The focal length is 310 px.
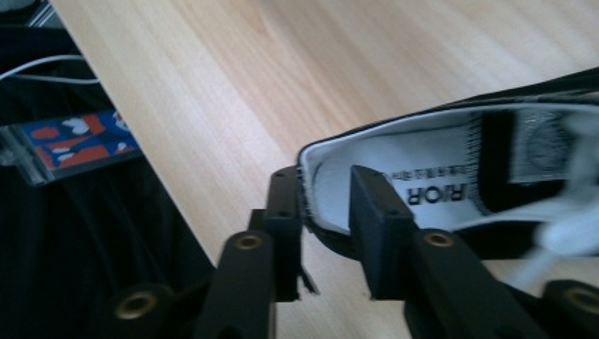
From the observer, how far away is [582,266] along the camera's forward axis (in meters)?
0.154

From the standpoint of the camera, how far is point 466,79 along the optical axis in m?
0.177

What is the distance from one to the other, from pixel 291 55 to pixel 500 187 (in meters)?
0.147

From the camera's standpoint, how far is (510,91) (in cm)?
16.8

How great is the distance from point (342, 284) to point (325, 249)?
23 mm

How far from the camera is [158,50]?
230 mm

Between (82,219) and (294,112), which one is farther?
(82,219)

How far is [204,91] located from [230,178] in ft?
0.217

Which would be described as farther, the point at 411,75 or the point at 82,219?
the point at 82,219

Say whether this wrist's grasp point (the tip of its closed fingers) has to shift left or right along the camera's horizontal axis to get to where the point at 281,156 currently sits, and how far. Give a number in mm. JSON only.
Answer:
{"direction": "left", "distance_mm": 20}

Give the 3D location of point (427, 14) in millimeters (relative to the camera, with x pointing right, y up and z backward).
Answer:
(78, 94, -186)

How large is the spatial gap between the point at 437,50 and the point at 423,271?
16.1 cm

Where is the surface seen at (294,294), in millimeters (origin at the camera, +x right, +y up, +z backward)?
(-1, -32, -78)

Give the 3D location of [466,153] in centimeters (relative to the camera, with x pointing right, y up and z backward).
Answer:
(9.0, 0.9, -16.4)

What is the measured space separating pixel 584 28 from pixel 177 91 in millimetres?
250

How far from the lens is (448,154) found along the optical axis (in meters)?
0.166

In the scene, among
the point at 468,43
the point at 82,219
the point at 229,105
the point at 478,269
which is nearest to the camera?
the point at 478,269

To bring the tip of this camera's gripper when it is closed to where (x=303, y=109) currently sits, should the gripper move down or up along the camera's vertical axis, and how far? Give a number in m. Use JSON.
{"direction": "up", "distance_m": 0.045}

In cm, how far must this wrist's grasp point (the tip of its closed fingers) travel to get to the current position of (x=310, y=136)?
8.8

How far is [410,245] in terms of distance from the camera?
72 millimetres

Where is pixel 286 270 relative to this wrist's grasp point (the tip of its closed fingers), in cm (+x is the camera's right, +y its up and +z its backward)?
(-1.2, -1.9, 3.5)

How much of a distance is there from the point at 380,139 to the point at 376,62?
5.5 cm

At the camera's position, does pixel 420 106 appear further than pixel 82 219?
No

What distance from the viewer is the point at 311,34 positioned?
0.202 m

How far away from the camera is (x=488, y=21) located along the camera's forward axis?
0.582 feet

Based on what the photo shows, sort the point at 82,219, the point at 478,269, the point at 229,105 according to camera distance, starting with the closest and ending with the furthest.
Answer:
the point at 478,269 → the point at 229,105 → the point at 82,219

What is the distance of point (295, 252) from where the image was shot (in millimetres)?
76
